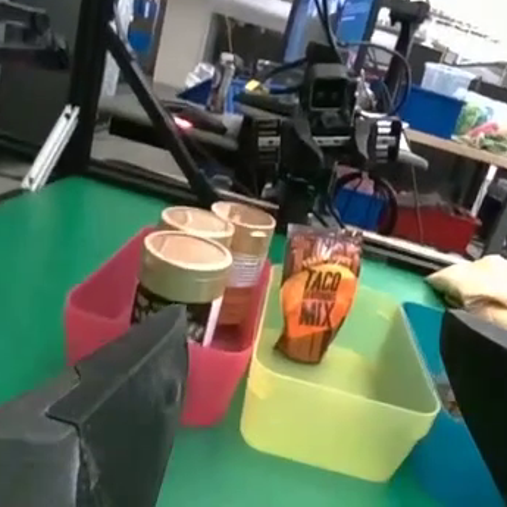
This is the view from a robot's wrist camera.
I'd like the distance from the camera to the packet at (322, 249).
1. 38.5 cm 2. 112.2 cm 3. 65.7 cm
1
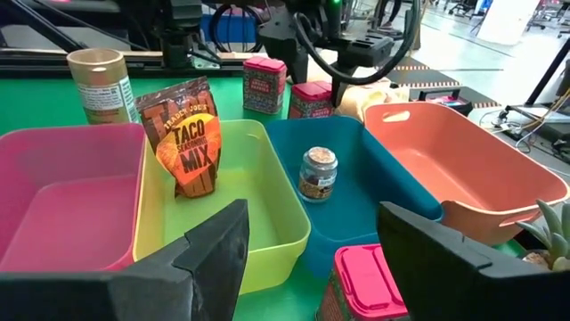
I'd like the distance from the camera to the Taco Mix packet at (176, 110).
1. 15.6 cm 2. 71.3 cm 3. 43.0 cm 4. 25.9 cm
4
